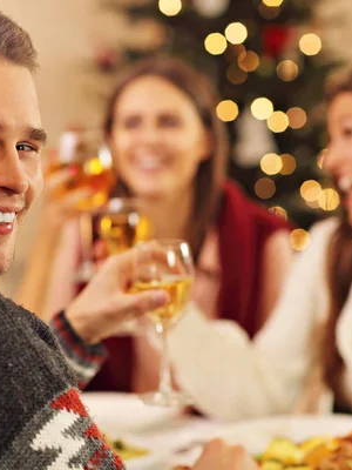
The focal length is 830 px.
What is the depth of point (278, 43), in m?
4.33
